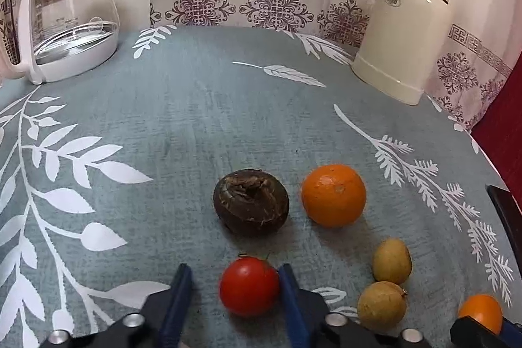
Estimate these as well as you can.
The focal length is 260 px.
> If the brown fruit at pixel 382,304 slid steadily rightward across the picture while the small red tomato at pixel 248,285 stayed put, would their side-to-side gap shrink at first?
no
> Scanning the image from left to right, is the brown fruit at pixel 382,304 passed before the small red tomato at pixel 248,285?
no
